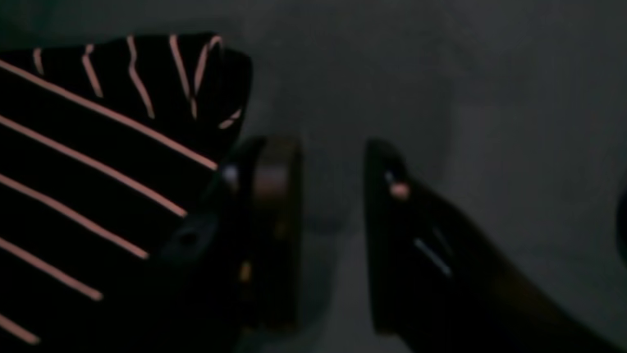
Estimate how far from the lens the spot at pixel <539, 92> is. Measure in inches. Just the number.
9.7
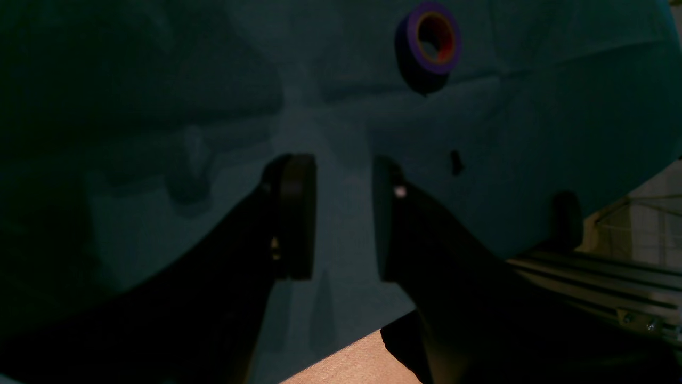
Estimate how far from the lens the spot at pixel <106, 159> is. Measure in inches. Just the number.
5.3
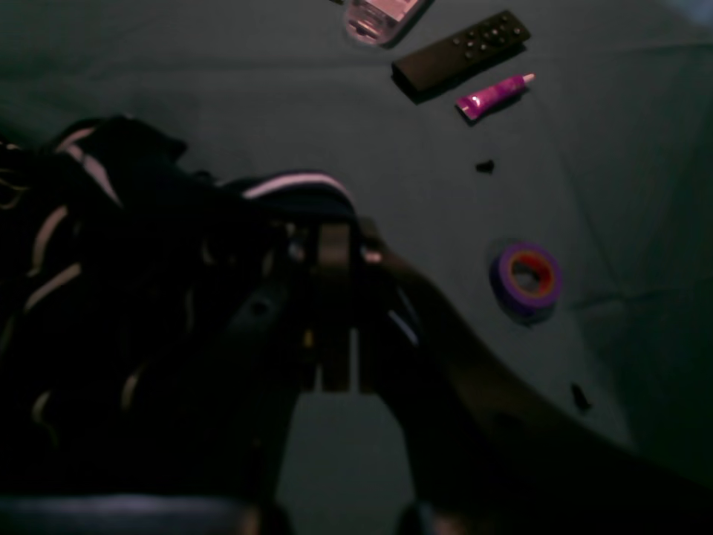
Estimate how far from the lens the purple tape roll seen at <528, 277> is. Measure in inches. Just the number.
12.4
